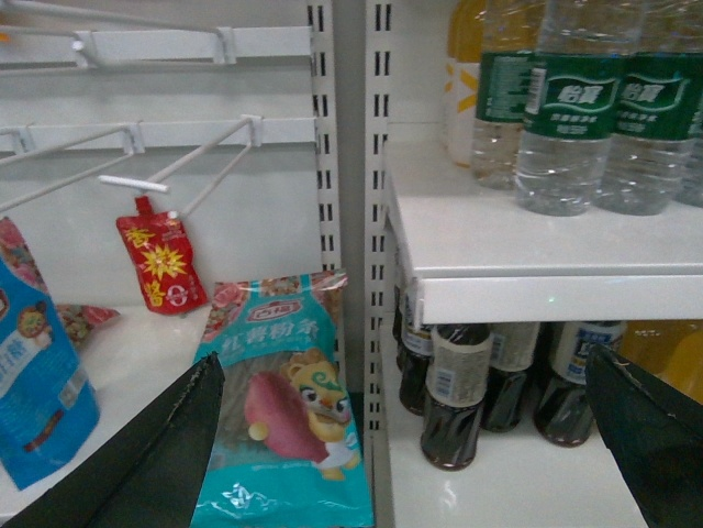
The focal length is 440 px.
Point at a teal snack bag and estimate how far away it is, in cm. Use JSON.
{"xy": [286, 406], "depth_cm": 44.1}
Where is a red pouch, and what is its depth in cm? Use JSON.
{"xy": [163, 264], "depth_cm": 63.4}
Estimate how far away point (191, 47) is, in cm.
48.8
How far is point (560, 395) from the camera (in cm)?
48.5
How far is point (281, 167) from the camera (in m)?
0.60
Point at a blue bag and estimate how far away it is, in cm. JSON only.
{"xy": [34, 374], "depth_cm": 41.7}
